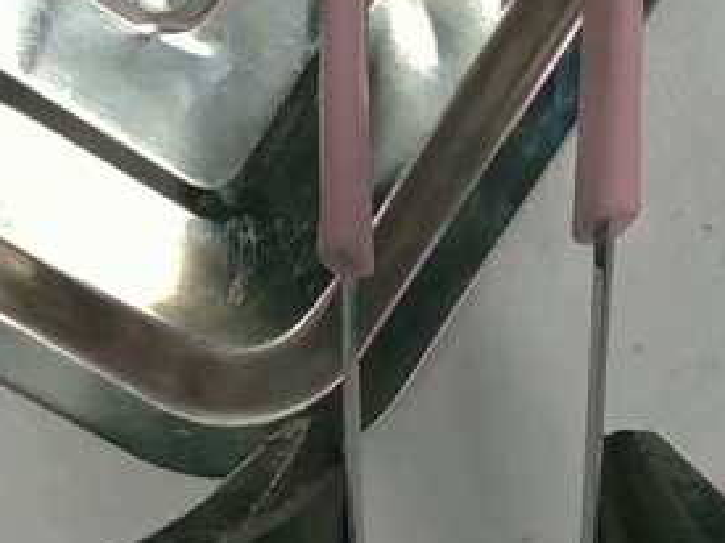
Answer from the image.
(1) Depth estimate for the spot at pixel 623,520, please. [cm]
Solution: 10.9
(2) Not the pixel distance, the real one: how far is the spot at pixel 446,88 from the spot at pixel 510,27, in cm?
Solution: 1.6
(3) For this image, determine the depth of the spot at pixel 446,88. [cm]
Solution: 20.8
